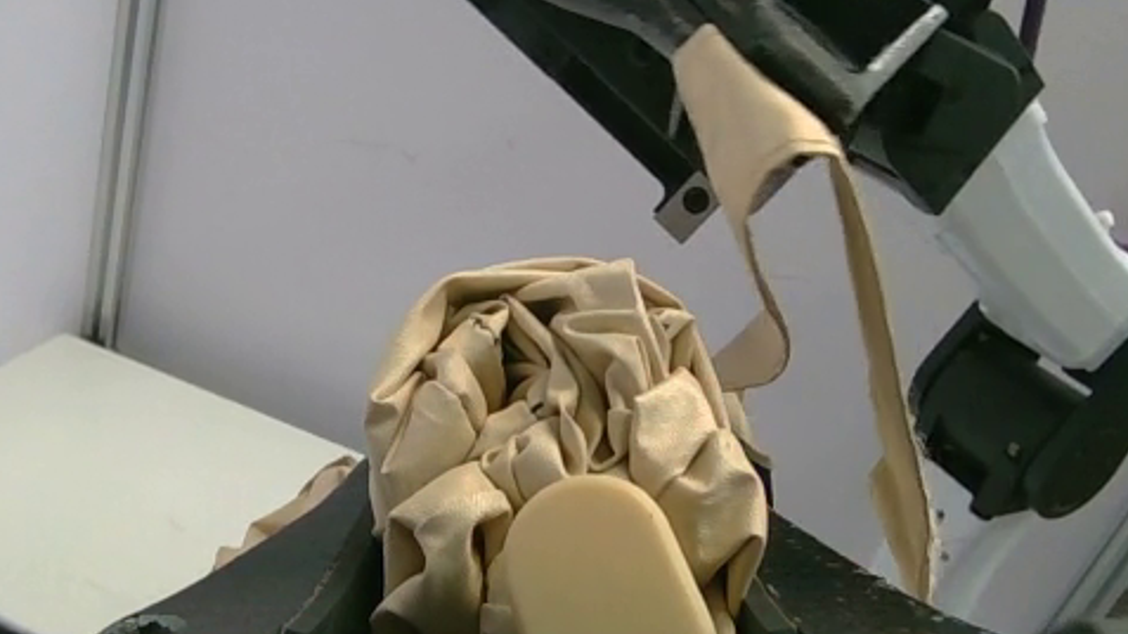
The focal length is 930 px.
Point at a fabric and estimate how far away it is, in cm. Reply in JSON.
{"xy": [533, 374], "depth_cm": 10.7}
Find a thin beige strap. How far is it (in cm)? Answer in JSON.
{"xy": [748, 114], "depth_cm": 13.9}
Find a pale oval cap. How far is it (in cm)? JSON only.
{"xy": [611, 613], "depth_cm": 8.4}
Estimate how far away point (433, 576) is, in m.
0.089
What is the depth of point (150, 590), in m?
0.684
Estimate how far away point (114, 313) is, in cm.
97.4
